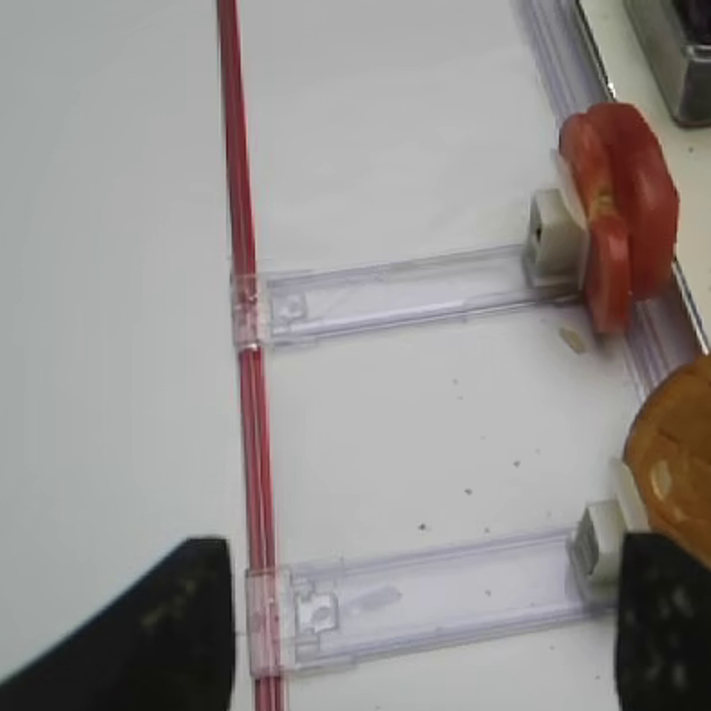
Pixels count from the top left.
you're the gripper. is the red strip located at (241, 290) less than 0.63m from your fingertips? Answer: yes
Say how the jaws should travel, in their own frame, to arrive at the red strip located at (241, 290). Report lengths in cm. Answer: left 7.9; down 3.4; forward 28.9
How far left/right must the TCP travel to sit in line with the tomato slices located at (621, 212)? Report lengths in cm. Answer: right 7.9
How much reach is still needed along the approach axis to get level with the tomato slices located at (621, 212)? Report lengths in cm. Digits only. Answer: 23.9
